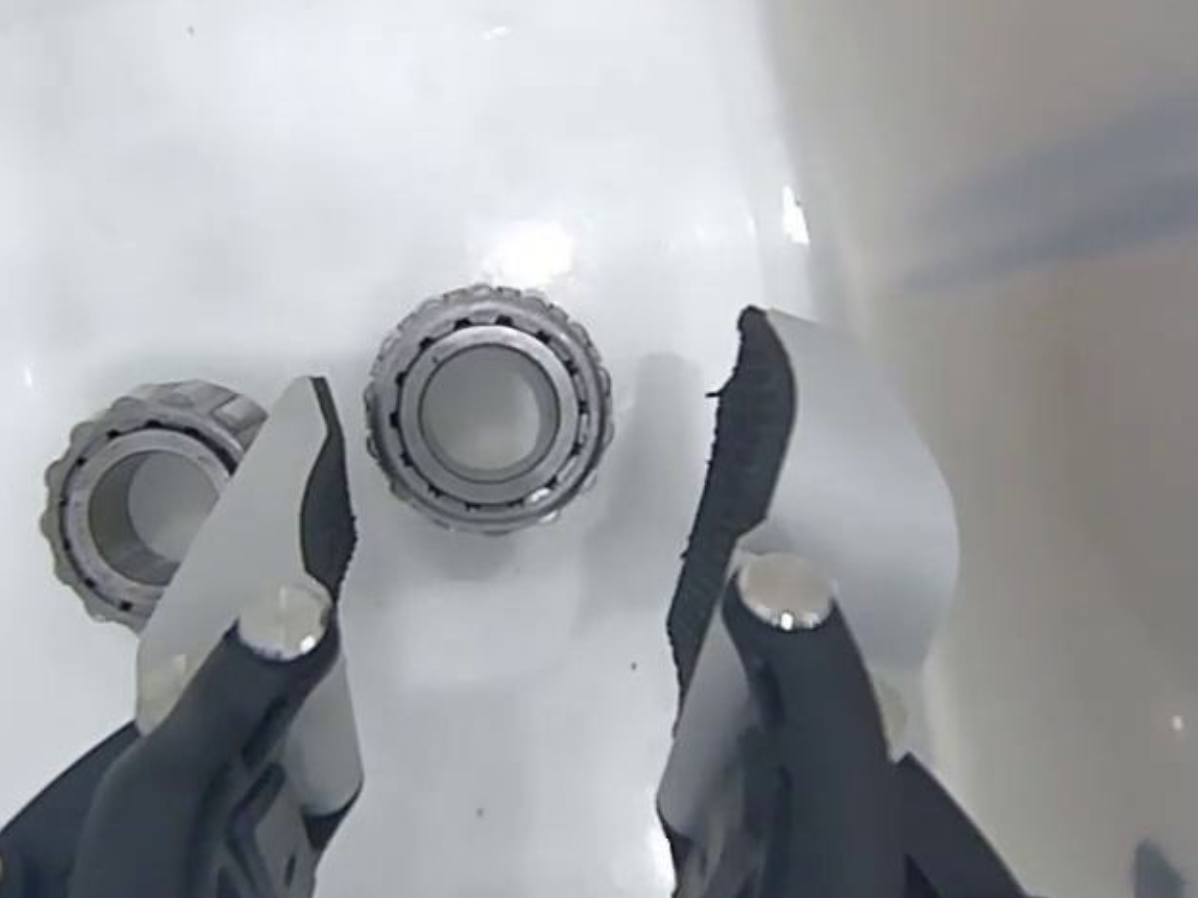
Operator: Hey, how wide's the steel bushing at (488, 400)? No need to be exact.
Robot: 35 millimeters.
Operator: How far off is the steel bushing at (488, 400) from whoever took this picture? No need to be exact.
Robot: 140 millimeters.
